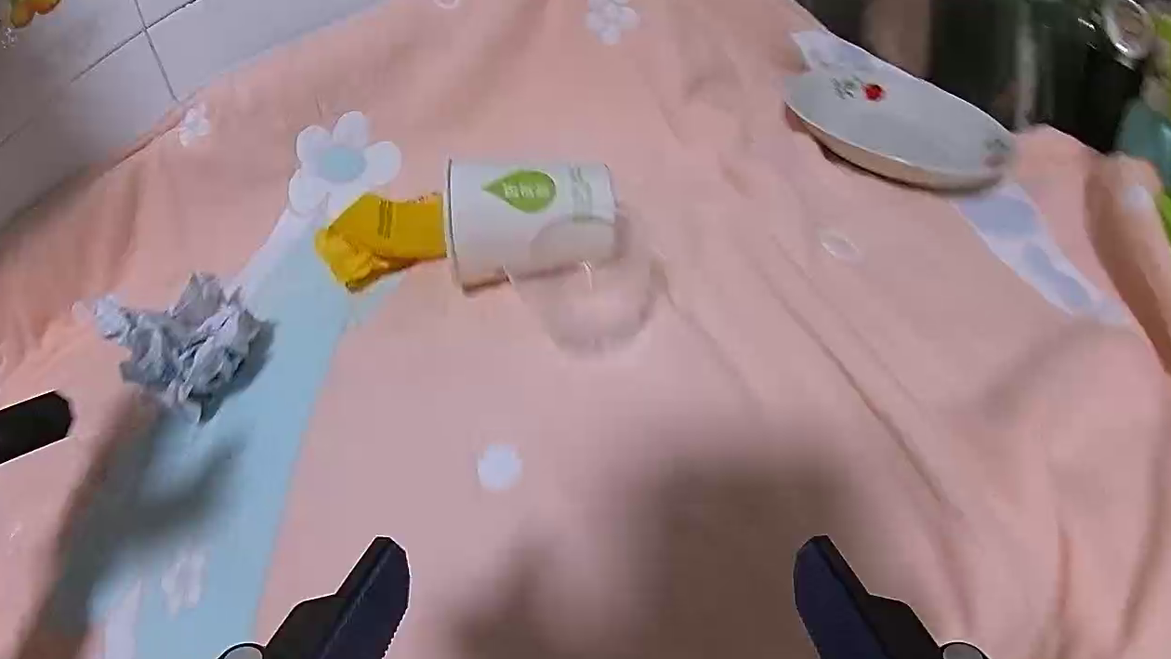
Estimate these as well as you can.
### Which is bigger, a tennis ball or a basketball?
A basketball.

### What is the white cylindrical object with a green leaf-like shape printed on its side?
It looks like a paper cup lying on its side.

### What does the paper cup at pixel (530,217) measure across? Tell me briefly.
5.8 cm, roughly.

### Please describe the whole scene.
Several items, including crumpled pieces and a cup lying on its side, are spread over a pink cloth with flower patterns and pale blue areas. A shallow dish sits towards the top right, near some dark glassy objects, and white tiles show at the top left. Dark gripper fingers reach in from the bottom edge.

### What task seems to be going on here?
The gripper seems to be tidying up or picking up litter scattered on a cloth.

